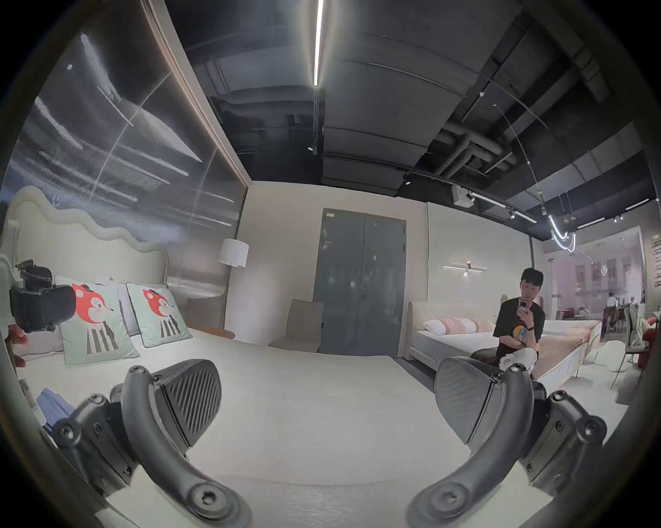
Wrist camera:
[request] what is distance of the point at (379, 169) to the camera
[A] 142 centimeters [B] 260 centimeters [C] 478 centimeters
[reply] B
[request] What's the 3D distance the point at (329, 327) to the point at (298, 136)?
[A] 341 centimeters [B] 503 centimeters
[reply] A
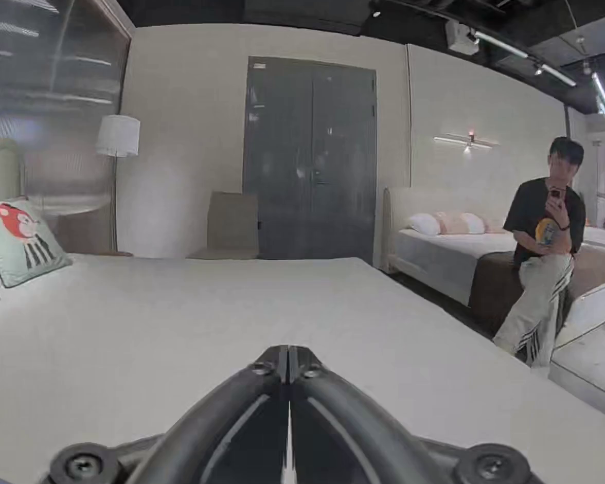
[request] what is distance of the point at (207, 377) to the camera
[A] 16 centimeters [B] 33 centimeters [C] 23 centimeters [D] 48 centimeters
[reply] D
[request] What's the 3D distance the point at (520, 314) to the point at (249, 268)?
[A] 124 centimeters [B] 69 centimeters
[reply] A
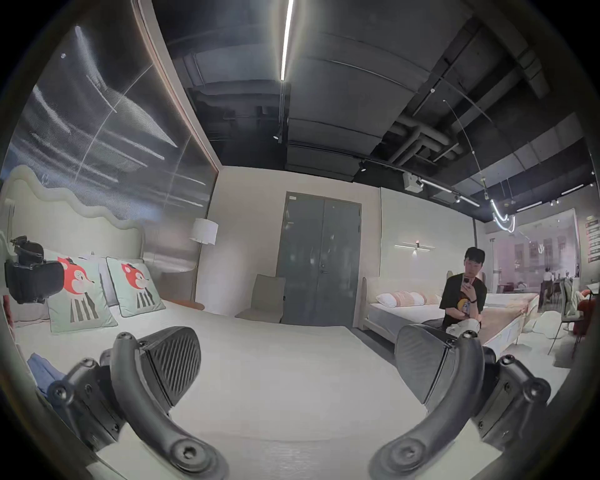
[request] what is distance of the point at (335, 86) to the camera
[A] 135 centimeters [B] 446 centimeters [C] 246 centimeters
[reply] A
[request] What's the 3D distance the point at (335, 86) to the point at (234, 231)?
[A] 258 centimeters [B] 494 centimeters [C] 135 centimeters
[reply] A
